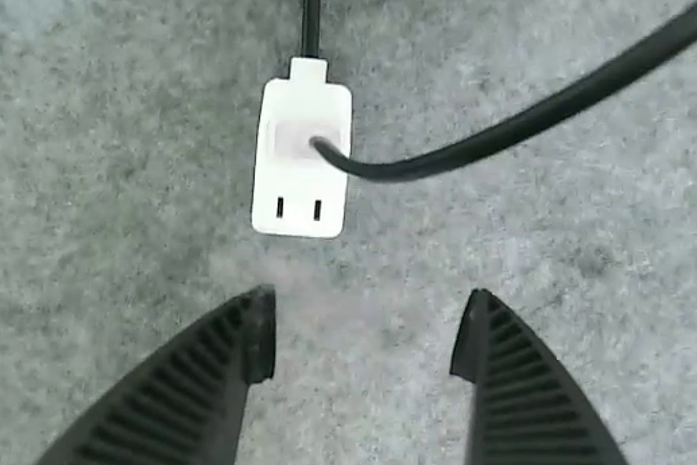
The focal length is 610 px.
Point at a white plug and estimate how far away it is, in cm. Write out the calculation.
Location: (299, 192)
Opposite edges: (295, 235), (311, 59)
Apparent size = sqrt((311 - 295)^2 + (235 - 59)^2) = 177 px
Physical size: about 5.7 cm
Depth = focal length * physical size / apparent size = 610 * 5.7 / 177 = 19.6 cm
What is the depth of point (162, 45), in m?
0.20
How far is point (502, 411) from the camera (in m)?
0.09
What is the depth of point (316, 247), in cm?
22.1
